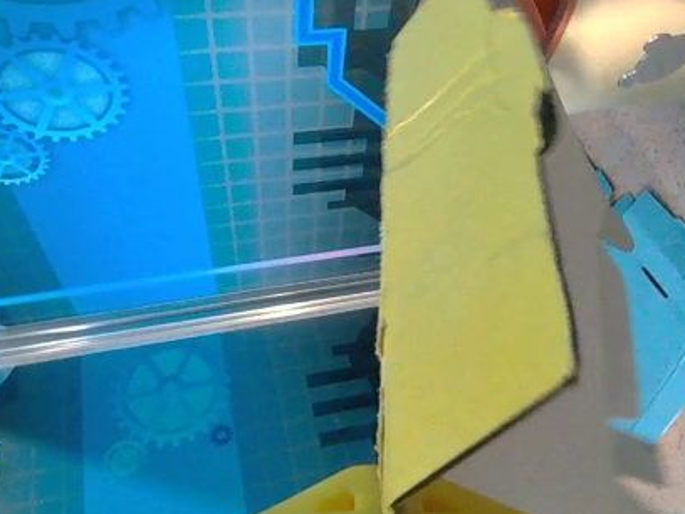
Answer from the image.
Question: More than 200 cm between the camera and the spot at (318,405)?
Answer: No

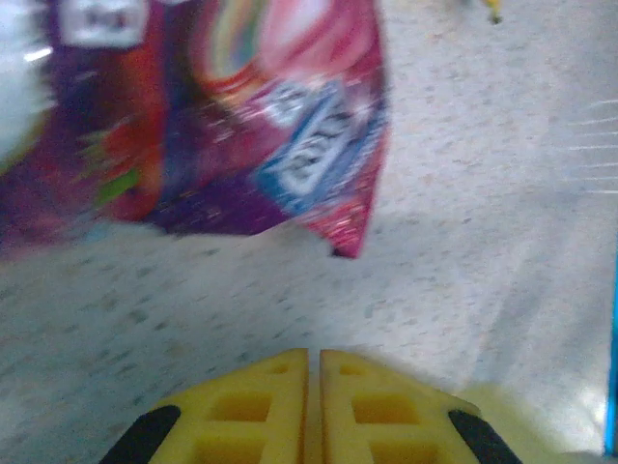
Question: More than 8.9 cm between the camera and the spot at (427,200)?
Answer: Yes

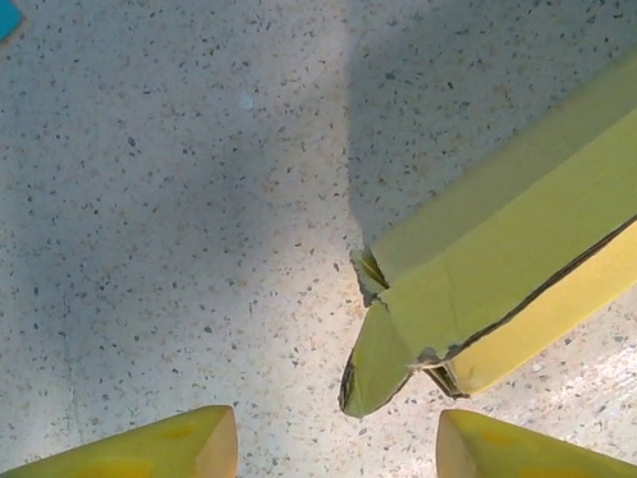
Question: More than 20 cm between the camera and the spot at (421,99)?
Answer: Yes

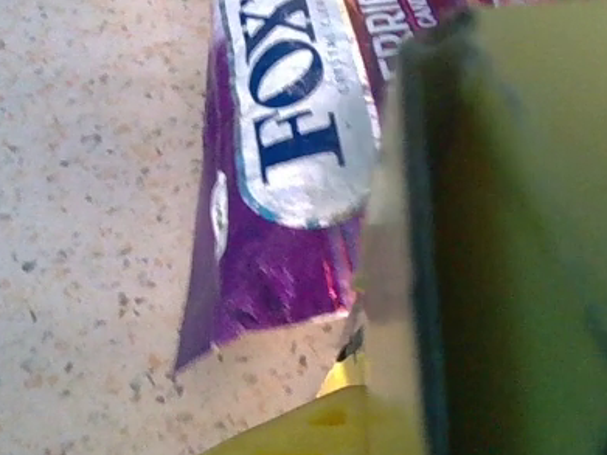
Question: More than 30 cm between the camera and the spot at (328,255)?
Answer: No

